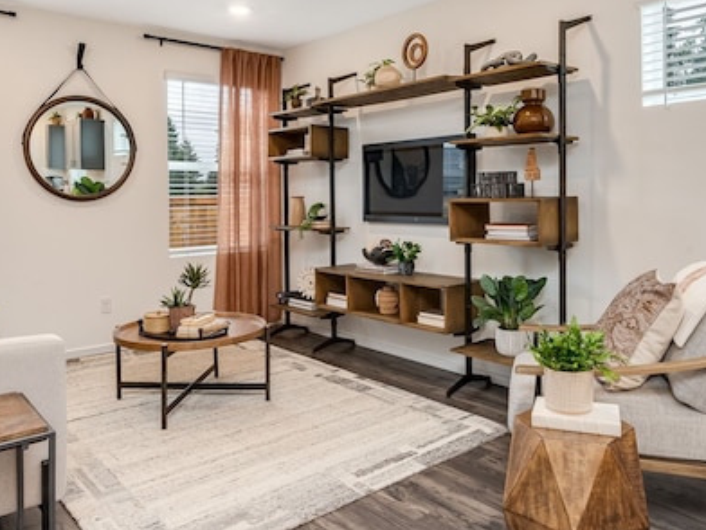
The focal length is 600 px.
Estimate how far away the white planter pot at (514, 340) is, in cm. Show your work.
Edges: (494, 341), (530, 341)
Actual span ~ 20.1 cm
Span in the image = 530 - 494 = 36 px
Distance = focal length * actual span / span in the image = 600 * 20.1 / 36 = 335.0 cm
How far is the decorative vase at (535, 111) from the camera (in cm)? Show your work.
Edges: (533, 87), (533, 134)
Actual span ~ 26.5 cm
Span in the image = 134 - 87 = 47 px
Distance = focal length * actual span / span in the image = 600 * 26.5 / 47 = 338.3 cm
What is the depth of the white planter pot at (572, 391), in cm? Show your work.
Edges: (542, 391), (594, 391)
Actual span ~ 16.6 cm
Span in the image = 594 - 542 = 52 px
Distance = focal length * actual span / span in the image = 600 * 16.6 / 52 = 191.5 cm
